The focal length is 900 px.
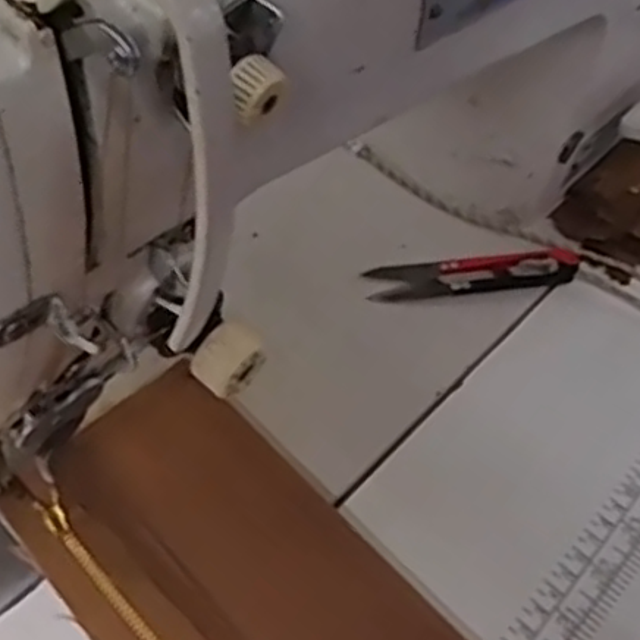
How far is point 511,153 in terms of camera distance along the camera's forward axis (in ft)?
1.448

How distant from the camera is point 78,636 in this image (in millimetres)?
319

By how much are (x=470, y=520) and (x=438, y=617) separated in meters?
0.046

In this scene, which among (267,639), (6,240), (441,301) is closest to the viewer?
(6,240)

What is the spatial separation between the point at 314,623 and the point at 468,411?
116 millimetres

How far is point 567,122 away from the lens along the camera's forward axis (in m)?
0.428

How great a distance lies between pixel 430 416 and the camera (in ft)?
1.306

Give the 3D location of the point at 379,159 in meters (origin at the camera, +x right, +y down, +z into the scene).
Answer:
(0.032, -0.087, 0.485)

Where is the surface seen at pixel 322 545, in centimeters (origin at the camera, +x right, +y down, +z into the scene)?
(0.0, 8.2, 35.3)

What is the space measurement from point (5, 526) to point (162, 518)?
58 millimetres

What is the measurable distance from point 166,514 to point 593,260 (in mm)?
249

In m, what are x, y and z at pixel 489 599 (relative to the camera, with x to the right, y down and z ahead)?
(0.061, 0.101, 0.359)

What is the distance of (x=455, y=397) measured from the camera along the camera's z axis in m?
0.405

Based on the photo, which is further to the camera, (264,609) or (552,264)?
(552,264)

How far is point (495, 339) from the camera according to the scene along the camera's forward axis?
43.7 cm

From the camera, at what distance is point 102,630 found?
1.044 feet

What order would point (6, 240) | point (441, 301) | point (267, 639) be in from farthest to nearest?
point (441, 301) > point (267, 639) > point (6, 240)

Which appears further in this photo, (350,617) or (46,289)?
(350,617)

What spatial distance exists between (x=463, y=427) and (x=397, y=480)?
43 mm

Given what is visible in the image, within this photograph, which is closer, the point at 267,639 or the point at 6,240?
the point at 6,240

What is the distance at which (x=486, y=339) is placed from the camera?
1.426 feet

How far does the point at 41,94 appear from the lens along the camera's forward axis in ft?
0.566

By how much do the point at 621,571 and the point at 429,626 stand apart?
3.26 inches
